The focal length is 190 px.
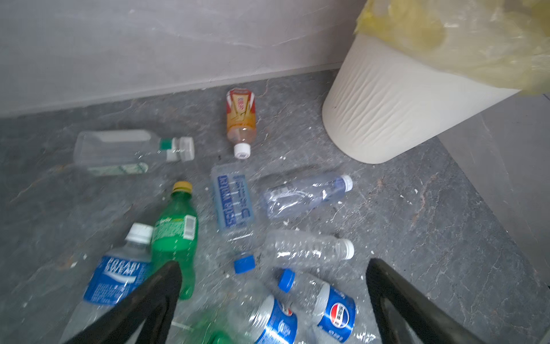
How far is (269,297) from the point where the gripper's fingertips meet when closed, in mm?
219

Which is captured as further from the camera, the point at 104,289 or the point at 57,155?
the point at 57,155

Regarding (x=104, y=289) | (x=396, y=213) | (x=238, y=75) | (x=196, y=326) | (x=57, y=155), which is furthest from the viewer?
(x=238, y=75)

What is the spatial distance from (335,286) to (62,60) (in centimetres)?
59.2

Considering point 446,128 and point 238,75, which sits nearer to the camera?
point 446,128

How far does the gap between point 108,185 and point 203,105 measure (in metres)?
0.224

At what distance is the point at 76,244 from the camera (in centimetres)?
28.8

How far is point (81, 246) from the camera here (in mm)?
288

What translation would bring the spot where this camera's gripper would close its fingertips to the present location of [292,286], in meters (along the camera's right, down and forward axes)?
(0.028, 0.127, 0.202)

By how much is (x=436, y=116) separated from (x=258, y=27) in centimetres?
37.2

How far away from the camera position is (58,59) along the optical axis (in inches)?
12.65

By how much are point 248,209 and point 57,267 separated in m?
0.278

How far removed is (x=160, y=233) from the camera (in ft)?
0.869

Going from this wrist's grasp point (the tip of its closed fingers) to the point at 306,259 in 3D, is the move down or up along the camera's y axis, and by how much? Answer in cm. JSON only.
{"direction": "down", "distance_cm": 8.8}

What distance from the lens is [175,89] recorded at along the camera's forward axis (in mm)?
432

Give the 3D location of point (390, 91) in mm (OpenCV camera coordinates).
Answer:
(179, -104, 298)

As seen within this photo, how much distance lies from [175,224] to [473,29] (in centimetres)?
40.8

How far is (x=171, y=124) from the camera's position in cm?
39.5

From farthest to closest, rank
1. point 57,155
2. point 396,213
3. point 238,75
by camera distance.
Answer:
point 238,75 > point 396,213 > point 57,155

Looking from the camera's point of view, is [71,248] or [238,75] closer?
[71,248]

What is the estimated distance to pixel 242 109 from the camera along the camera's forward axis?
14.78 inches

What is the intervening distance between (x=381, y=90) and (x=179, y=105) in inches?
15.53

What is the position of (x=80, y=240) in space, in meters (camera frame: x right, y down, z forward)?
(-0.295, 0.110, 0.291)

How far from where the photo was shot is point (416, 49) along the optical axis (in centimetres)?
23.5

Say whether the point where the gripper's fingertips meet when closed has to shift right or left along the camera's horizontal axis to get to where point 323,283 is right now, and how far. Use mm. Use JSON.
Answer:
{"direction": "right", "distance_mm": 75}

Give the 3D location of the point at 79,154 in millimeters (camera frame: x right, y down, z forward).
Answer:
(-293, -11, 287)

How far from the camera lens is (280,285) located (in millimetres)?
298
